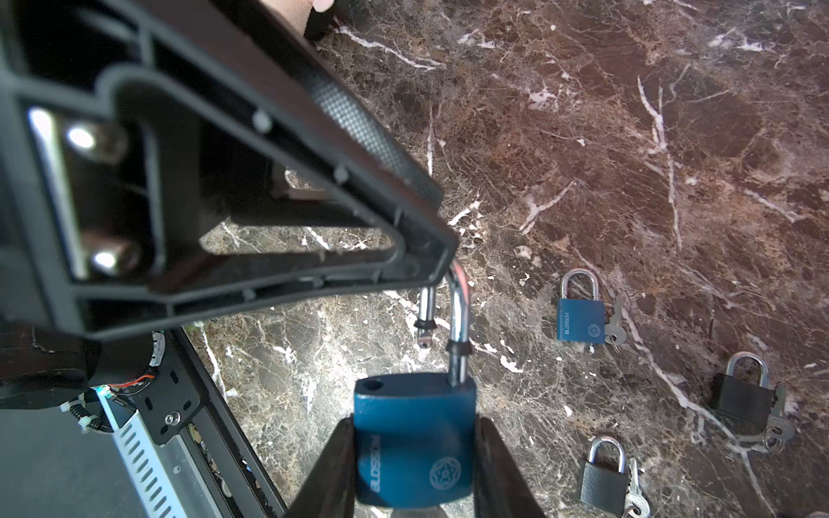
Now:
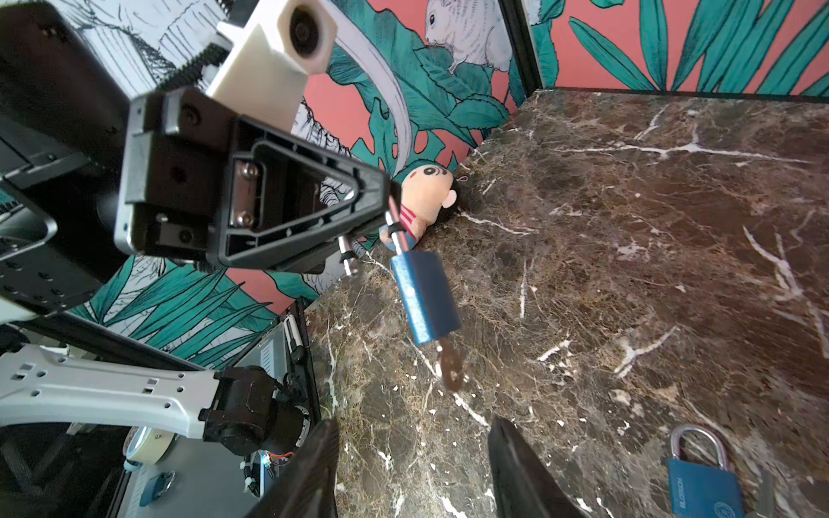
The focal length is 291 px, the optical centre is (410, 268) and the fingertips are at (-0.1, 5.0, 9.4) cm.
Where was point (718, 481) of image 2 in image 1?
[592, 310]
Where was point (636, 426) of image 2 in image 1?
[534, 276]
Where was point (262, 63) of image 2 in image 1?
out of view
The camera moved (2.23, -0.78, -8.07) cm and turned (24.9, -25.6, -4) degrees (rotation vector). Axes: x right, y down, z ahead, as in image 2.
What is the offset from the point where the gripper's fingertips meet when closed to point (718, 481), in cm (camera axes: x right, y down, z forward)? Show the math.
In image 1: (592, 310)
Lens distortion: small
Corrected for the turn = (592, 310) rotated by (-24.9, 25.6, 4) degrees = (977, 589)
Shift in x = 977 - 718 = 259 px
Pixels from centre = 977 - 410 = 567 px
Depth = (focal length * move right - pixels from centre * move ahead) / shift = (291 * 2.23 - 567 * (-8.07)) / 259 = (648.93 - (-4575.69)) / 259 = 5224.62 / 259 = 20.2 cm
Right of the camera ~ 21.5 cm
Down from the camera ~ 13.9 cm
Offset = (right, down, depth) - fingertips = (21.5, 13.9, 20.2) - (-0.1, 5.0, 9.4) = (21.6, 8.9, 10.8) cm
Would the fingertips close on that exact spot? no
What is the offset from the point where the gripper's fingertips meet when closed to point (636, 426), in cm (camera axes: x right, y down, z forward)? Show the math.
In image 1: (534, 276)
Lens distortion: small
Corrected for the turn = (534, 276) rotated by (-24.9, 25.6, 4) degrees = (779, 473)
Shift in x = 779 - 636 = 143 px
Pixels from centre = 779 - 410 = 369 px
Depth = (focal length * move right - pixels from centre * move ahead) / shift = (291 * 2.23 - 369 * (-8.07)) / 143 = (648.93 - (-2977.83)) / 143 = 3626.76 / 143 = 25.4 cm
Right of the camera ~ 19.8 cm
Down from the camera ~ 12.9 cm
Offset = (right, down, depth) - fingertips = (19.8, 12.9, 25.4) - (-0.1, 5.0, 9.4) = (19.9, 7.9, 16.0) cm
Would the fingertips close on that exact spot? no
